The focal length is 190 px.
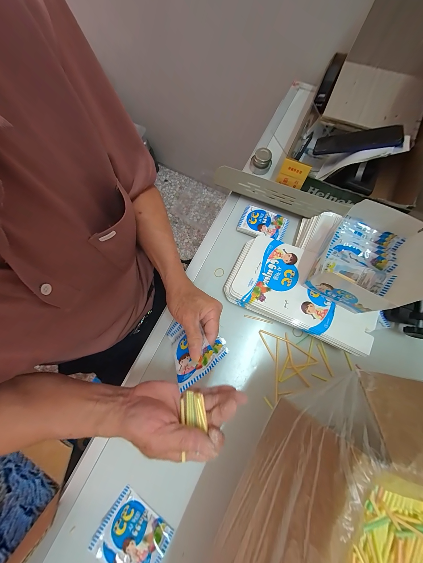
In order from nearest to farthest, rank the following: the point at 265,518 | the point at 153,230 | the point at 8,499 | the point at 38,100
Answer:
the point at 38,100 → the point at 265,518 → the point at 153,230 → the point at 8,499

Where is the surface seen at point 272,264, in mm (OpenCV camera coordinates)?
(121, -34, 377)

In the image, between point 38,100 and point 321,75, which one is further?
point 321,75

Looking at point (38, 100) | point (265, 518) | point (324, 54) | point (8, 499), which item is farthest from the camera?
point (324, 54)

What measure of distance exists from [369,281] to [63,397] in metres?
0.476

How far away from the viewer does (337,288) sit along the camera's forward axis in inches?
11.56

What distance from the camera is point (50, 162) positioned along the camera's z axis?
0.162 meters

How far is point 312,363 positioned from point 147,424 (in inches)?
12.24

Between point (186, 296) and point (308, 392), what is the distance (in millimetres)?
211

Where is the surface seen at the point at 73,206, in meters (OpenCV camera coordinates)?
(-0.136, -0.074, 0.186)

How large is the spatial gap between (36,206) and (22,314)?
10.0 cm

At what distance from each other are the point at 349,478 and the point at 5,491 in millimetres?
686

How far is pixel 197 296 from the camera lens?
0.961 ft

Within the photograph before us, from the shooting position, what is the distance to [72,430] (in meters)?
0.233

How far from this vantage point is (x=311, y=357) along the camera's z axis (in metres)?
0.370

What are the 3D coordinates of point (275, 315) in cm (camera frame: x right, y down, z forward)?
(12.0, 6.3, 35.3)

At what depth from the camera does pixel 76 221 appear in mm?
191

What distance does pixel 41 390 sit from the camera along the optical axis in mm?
264

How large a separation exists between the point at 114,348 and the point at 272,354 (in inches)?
13.99

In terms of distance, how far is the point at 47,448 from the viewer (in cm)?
35.4

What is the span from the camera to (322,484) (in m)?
0.159

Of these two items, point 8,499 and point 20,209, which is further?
point 8,499

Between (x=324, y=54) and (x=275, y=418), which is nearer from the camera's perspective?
(x=275, y=418)
